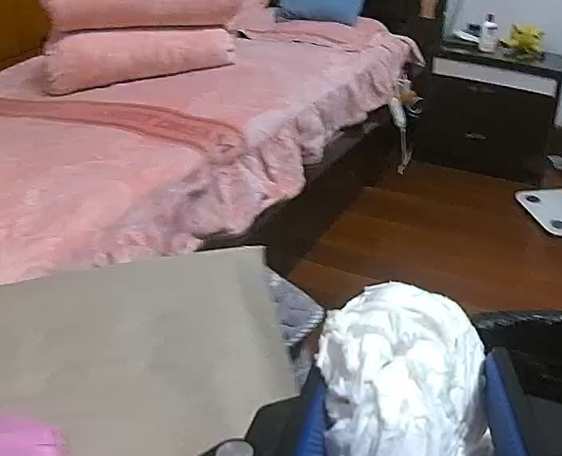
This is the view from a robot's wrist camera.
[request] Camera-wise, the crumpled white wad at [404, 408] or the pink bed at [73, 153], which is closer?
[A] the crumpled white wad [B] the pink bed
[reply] [A] the crumpled white wad
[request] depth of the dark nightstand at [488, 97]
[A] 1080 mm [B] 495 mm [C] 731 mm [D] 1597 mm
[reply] [D] 1597 mm
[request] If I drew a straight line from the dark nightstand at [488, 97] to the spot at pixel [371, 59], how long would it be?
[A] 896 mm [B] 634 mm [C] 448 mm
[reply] [C] 448 mm
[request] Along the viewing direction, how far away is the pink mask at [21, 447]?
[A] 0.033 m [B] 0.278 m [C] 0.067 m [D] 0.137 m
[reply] [B] 0.278 m
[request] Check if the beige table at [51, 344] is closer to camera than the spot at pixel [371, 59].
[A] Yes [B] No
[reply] [A] Yes
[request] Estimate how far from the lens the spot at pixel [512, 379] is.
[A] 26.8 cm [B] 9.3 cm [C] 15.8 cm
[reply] [B] 9.3 cm
